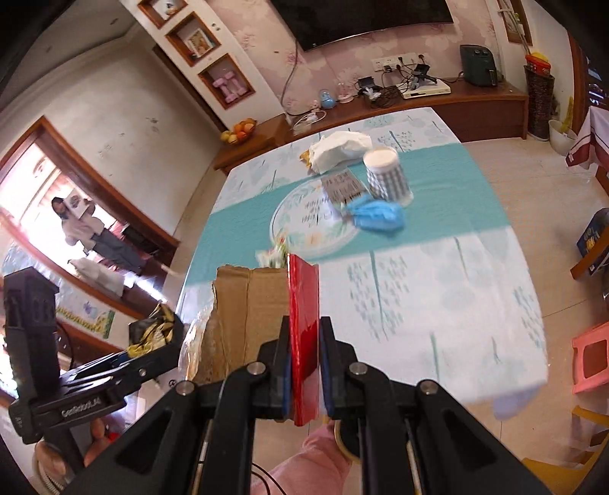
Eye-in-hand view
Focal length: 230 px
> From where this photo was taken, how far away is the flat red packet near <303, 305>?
0.3 feet
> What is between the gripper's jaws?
a flat, shiny red object
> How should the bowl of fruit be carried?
Hold it level with a steady grip so the fruit doesn't roll out.
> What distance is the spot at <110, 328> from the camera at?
4.3 feet
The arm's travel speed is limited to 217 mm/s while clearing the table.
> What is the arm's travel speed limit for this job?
217 mm/s
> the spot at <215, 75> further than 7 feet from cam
No
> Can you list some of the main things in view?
table, tablecloth, television, cardboard, stool, fruit
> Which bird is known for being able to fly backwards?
the hummingbird
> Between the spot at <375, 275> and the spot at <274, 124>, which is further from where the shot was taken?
The spot at <274, 124>
